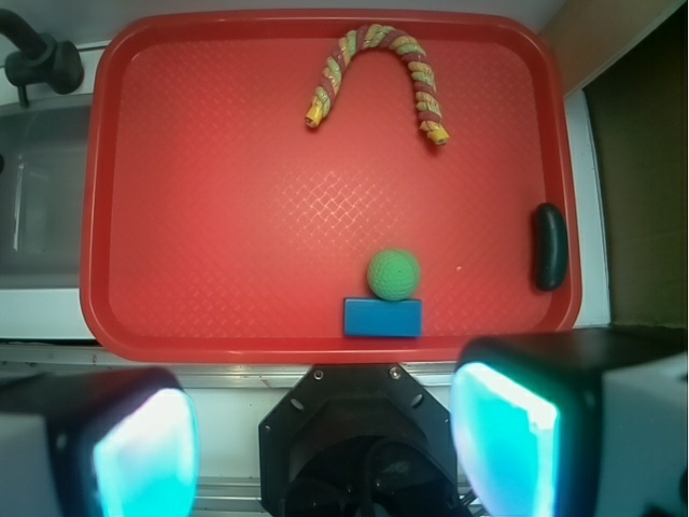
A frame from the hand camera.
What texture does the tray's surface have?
It has a fine raised crisscross pattern.
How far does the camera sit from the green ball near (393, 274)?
Roughly 11.0 in
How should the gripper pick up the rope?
Pinch it across one strand
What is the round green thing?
A small textured ball
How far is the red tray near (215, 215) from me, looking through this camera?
Roughly 11.8 in
